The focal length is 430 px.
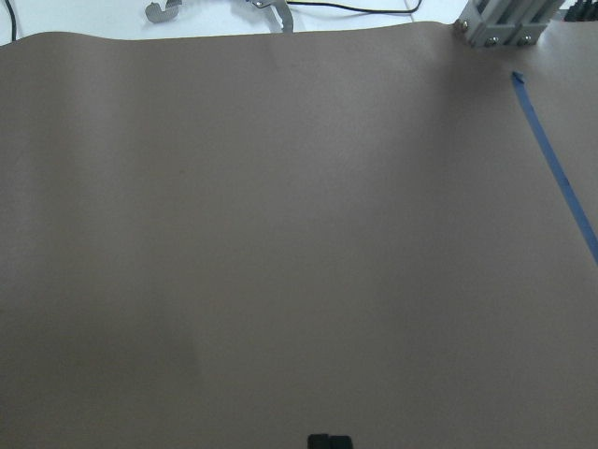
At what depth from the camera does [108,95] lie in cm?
29.9

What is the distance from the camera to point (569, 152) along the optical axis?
34.4 cm

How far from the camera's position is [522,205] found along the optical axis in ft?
1.041

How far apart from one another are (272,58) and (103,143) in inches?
5.49

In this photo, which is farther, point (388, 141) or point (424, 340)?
point (388, 141)

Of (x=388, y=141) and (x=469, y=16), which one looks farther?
(x=469, y=16)

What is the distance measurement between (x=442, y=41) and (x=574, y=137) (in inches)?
5.23

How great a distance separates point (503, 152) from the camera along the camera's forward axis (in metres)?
0.333

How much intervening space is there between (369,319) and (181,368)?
11.3 cm

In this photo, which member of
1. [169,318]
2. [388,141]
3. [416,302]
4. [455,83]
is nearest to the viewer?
[169,318]

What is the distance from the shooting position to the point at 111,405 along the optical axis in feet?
0.750

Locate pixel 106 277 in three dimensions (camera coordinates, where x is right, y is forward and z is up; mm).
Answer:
(-112, 253, -29)

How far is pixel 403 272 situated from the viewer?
0.282 meters

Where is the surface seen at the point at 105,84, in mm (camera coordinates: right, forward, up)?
(-135, 301, 99)

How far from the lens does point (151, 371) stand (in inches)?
9.36

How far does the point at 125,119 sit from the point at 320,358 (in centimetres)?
20.2

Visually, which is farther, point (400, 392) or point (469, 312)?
point (469, 312)

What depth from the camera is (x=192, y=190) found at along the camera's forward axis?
0.925 ft

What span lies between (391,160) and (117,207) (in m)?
0.189

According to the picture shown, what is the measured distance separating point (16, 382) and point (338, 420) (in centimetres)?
17.3

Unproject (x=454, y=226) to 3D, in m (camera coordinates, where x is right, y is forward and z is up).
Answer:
(0.108, 0.301, 0.000)

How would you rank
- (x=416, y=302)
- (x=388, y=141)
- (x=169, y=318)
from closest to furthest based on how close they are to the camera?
(x=169, y=318), (x=416, y=302), (x=388, y=141)

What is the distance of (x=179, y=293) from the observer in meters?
0.256
